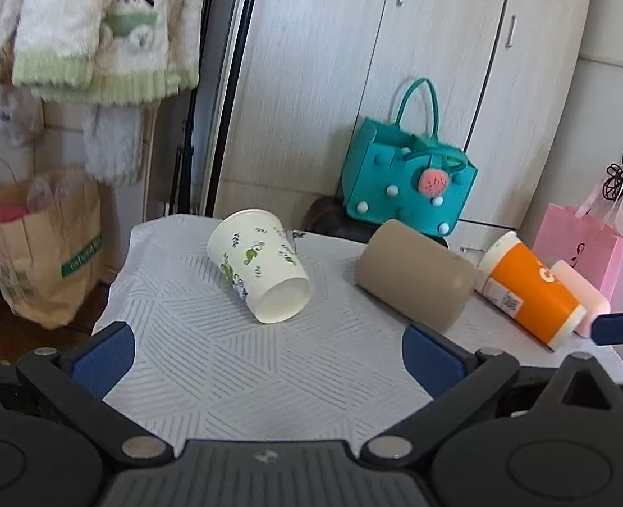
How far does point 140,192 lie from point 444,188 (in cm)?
84.1

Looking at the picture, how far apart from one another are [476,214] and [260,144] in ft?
2.369

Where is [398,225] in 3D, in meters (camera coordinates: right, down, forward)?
(0.084, -0.026, 0.398)

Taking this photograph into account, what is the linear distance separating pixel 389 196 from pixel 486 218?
1.728ft

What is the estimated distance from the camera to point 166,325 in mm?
299

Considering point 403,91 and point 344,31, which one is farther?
point 403,91

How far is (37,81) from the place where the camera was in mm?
446

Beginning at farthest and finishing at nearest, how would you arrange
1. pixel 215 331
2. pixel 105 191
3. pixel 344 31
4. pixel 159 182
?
1. pixel 159 182
2. pixel 105 191
3. pixel 344 31
4. pixel 215 331

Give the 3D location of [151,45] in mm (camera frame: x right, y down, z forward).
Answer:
(-259, -343, 598)

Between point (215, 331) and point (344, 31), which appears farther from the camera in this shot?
point (344, 31)

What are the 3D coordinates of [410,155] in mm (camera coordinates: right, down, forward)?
(219, -210, 888)

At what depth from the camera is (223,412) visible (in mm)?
251

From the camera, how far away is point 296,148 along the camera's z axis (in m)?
1.046

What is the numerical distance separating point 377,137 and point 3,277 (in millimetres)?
956

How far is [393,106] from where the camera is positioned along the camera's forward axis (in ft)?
3.399

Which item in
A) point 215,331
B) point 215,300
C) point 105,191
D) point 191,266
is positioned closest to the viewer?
point 215,331

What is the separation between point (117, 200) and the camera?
1145 mm

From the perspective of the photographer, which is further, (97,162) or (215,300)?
(97,162)

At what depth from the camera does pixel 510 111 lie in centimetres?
110.8

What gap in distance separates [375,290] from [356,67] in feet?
2.478

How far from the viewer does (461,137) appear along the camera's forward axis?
112.1 centimetres

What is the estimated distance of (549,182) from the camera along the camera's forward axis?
1230 mm

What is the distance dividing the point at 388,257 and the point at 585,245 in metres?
0.896
